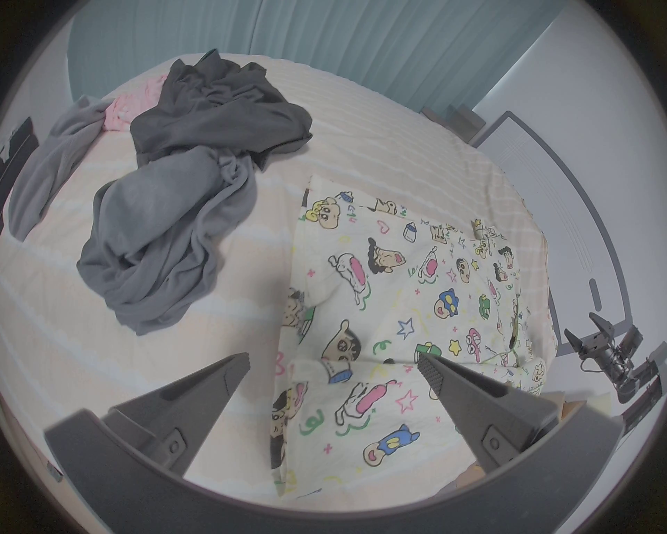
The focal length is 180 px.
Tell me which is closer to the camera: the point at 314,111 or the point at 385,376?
the point at 385,376

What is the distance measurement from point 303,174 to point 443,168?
502 millimetres

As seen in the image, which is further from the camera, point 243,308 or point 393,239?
point 393,239

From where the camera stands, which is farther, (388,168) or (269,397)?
(388,168)

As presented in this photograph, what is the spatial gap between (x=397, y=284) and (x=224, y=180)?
0.212 meters

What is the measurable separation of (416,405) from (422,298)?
124mm

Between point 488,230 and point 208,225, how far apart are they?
0.604 m

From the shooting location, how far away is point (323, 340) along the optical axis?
13.7 centimetres

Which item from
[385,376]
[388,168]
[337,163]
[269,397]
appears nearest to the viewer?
[269,397]

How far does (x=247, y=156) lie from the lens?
166mm

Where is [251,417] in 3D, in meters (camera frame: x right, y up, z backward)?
(-0.064, -0.118, -0.108)

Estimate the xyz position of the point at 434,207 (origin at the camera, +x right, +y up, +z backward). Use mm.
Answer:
(206, 121, -326)

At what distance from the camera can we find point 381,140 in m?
0.383

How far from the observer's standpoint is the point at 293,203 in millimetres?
203

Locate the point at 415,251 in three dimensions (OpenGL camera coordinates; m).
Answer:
(0.117, 0.023, -0.241)

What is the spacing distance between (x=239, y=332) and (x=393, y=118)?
797 mm

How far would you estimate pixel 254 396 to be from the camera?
0.381 feet

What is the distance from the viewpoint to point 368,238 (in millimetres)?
218

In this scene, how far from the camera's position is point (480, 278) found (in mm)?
288

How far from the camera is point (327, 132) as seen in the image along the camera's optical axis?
30.7 centimetres

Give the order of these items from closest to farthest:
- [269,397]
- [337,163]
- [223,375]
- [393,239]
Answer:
[223,375], [269,397], [393,239], [337,163]

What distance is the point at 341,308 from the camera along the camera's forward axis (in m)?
0.157

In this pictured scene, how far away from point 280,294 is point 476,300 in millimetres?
315
